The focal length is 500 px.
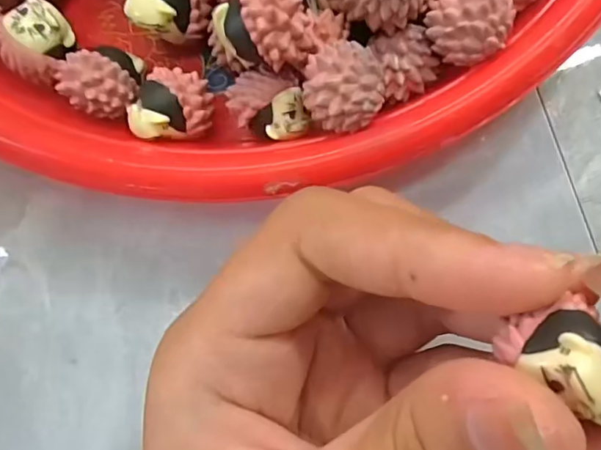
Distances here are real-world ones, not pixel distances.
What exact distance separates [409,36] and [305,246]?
0.216 ft

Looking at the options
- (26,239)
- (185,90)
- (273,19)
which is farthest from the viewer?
(26,239)

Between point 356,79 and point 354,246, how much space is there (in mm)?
47

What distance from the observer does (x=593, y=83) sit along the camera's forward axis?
0.132m

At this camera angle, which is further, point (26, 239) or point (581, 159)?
point (26, 239)

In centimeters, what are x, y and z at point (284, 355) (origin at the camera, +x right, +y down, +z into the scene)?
(-0.3, 2.5, 9.6)

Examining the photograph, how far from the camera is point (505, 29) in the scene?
0.109m

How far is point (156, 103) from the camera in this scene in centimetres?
12.8

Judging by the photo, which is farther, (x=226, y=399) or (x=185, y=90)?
(x=185, y=90)

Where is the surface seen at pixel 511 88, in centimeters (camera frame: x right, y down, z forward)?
(4.9, -3.2, 11.0)

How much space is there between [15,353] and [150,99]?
85 millimetres

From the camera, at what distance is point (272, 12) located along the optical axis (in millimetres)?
107

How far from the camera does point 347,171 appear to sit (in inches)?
4.48

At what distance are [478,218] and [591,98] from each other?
0.047 meters

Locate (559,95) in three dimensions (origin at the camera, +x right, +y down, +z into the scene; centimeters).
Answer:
(7.4, -3.7, 13.4)

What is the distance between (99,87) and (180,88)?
0.021 m

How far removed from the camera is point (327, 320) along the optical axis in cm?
10.8

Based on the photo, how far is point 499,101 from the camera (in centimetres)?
11.1

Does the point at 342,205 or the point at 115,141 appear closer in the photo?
the point at 342,205

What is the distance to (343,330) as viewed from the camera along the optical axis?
0.110 m

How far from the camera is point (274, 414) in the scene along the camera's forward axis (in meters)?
0.099

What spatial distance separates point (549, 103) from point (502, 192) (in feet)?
0.094

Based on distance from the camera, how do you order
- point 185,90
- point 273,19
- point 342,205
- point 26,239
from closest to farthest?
point 342,205 < point 273,19 < point 185,90 < point 26,239
